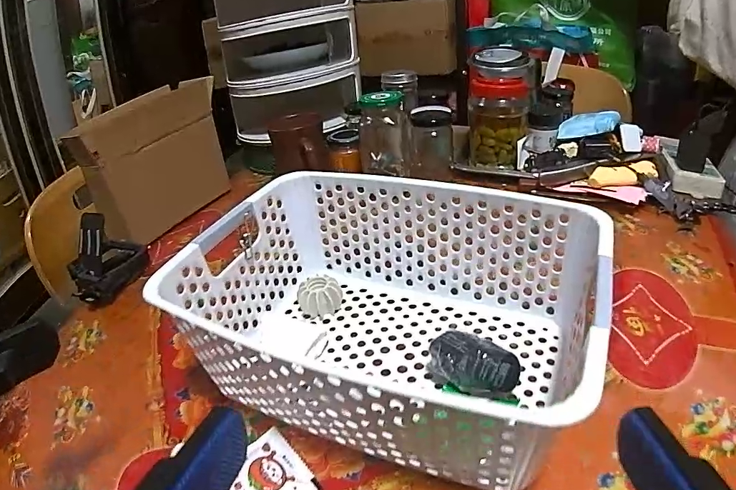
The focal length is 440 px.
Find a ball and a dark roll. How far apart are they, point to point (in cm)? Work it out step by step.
Ball: at (323, 298), depth ≈ 40.0 cm
Dark roll: at (473, 363), depth ≈ 31.2 cm
Difference across the image ≈ 13.7 cm
Depth difference = 40.0 − 31.2 = 8.8 cm
Total distance = √(difference across the image² + depth difference²) = √(13.7² + 8.8²) = 16.3 cm
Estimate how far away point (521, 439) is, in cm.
20.4
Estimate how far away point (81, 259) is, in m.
0.447
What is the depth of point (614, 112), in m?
0.651
